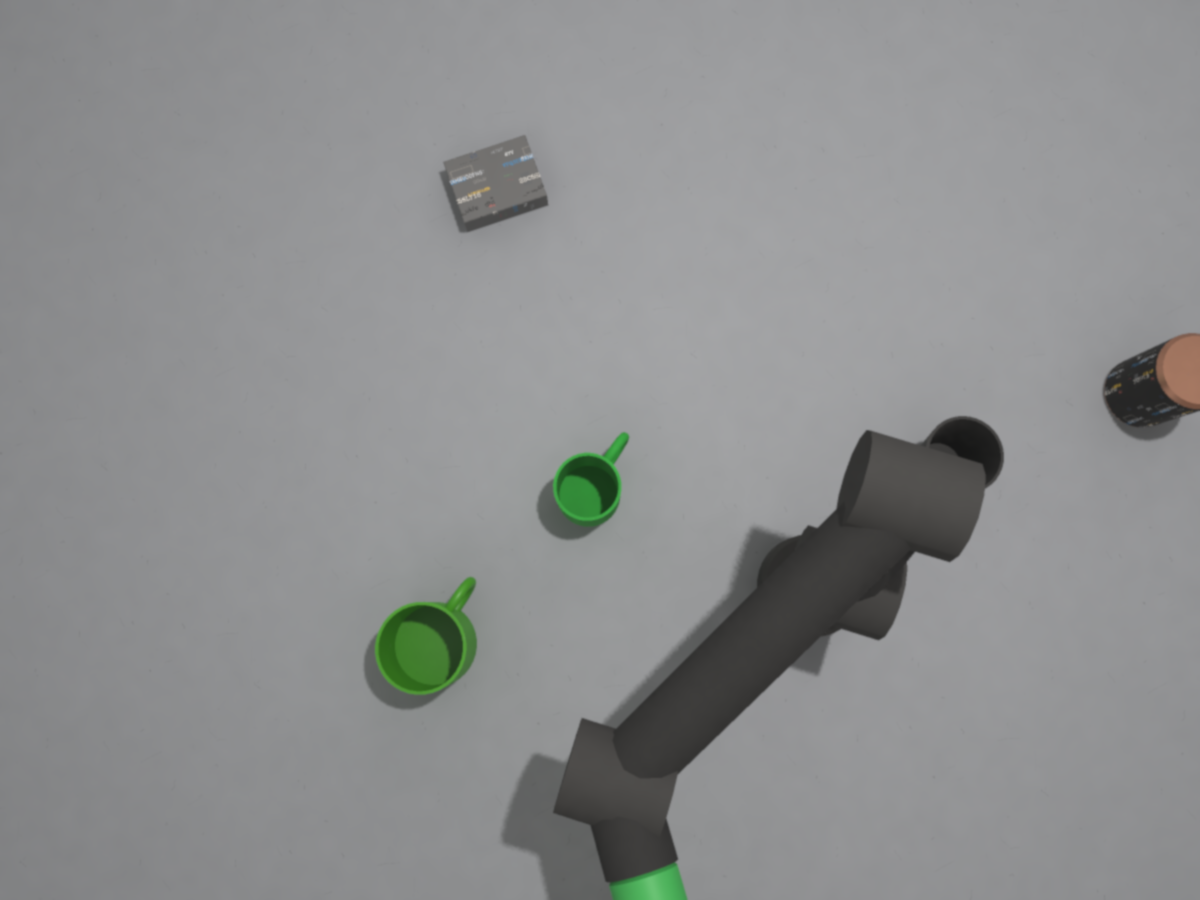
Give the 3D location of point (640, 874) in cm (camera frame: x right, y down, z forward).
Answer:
(3.1, 32.3, 77.2)

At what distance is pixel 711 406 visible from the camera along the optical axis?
1.068m

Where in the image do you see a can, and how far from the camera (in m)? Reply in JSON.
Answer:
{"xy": [1157, 383], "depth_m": 0.965}

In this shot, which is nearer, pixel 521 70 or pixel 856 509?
pixel 856 509

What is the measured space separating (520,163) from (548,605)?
46.6 centimetres

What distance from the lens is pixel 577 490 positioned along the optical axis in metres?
1.051

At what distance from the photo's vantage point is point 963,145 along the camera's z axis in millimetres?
1110

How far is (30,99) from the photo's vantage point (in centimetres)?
112.2

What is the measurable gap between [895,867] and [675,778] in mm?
348

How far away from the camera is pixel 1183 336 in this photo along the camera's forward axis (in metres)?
0.966

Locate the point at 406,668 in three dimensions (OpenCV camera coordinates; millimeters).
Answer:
(-195, 220, 1024)

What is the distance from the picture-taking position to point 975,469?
732 mm

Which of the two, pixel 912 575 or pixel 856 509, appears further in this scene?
pixel 912 575

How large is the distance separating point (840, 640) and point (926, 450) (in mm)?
349

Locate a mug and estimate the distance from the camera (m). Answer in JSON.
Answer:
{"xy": [590, 485], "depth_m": 1.051}

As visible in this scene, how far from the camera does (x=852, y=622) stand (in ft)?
2.800

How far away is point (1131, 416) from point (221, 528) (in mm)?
942

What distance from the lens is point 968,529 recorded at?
718 mm
